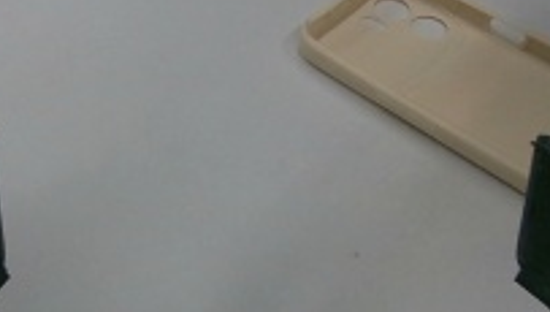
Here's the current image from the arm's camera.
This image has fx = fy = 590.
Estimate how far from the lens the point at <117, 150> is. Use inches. Looks like 9.1 in.
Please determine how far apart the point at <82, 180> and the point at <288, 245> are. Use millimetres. About 81 mm apart.
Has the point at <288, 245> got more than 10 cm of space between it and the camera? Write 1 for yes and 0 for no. 1
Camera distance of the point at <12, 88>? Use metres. About 0.245 m from the camera.
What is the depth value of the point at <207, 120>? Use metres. It's about 0.245 m away.
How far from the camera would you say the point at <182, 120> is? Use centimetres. Close to 24.3 cm.
